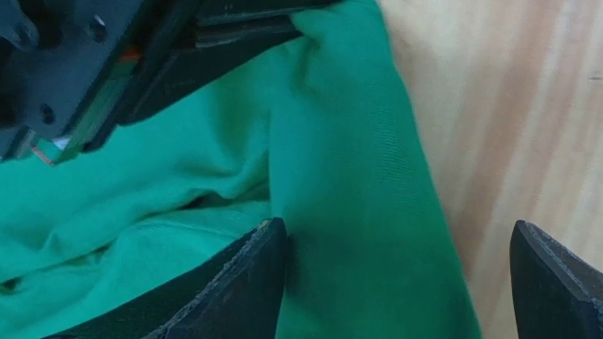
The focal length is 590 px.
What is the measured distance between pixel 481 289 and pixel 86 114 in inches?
4.50

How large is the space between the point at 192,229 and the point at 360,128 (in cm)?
7.2

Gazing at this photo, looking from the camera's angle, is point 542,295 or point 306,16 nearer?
point 542,295

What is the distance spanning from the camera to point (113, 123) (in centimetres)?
13.0

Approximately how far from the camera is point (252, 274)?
0.386 ft

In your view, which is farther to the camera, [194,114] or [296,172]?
[194,114]

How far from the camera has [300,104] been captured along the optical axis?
0.605ft

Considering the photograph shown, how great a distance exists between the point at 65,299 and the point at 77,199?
0.039 metres

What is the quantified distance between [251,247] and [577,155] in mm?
93

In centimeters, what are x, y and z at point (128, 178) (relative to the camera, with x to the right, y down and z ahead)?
(-6.2, 0.3, 23.0)

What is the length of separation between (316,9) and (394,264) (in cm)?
7.9

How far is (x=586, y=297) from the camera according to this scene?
0.296 feet

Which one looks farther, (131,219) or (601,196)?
(131,219)

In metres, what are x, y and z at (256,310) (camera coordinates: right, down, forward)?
(-0.008, 0.028, 0.120)

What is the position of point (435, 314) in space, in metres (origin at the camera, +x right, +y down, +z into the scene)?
(0.038, 0.041, 0.163)

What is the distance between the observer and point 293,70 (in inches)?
7.46

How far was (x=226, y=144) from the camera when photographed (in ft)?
0.674

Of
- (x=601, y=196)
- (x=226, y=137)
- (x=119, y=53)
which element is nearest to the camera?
(x=119, y=53)

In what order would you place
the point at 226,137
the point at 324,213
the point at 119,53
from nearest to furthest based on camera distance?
the point at 119,53, the point at 324,213, the point at 226,137

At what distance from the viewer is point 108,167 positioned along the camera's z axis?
0.236 meters

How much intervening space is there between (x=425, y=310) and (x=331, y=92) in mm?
70

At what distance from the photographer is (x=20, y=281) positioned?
0.257 meters

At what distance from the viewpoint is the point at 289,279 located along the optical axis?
0.579ft
